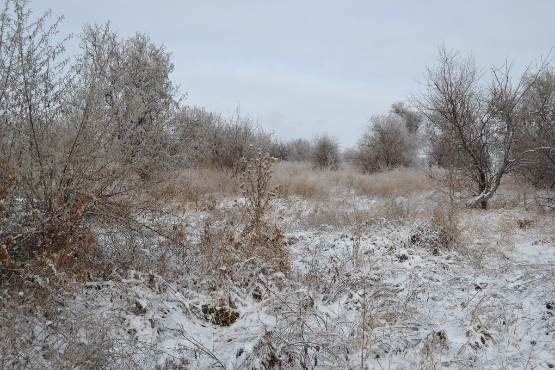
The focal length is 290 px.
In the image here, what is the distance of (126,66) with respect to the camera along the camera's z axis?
3.21 meters

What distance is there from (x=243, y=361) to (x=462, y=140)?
692 cm

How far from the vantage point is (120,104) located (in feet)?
9.59

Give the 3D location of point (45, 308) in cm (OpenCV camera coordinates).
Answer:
(-162, 86, 206)

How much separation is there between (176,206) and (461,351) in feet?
14.9

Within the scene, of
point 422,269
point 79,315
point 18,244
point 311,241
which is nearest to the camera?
point 79,315

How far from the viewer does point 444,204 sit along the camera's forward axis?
6.34 metres

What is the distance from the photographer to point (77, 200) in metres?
2.65

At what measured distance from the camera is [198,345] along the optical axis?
209 cm

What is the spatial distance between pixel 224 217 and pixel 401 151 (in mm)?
14426

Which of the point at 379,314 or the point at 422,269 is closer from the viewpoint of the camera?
the point at 379,314

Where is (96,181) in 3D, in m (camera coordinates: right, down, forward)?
(-1.77, -0.03, 2.89)

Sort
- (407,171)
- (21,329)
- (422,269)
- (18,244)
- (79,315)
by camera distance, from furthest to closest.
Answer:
(407,171)
(422,269)
(18,244)
(79,315)
(21,329)

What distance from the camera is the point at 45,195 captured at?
2506mm

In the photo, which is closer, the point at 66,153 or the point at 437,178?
the point at 66,153

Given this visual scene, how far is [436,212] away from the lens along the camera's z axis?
15.5ft

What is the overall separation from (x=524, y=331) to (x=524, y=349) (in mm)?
240

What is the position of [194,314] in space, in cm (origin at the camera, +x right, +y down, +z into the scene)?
(-70, 109, 248)

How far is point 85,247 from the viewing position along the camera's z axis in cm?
273

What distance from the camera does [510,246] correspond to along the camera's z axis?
4.10 metres

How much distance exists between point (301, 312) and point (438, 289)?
1651mm

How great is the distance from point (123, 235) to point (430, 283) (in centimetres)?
328

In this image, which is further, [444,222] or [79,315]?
[444,222]
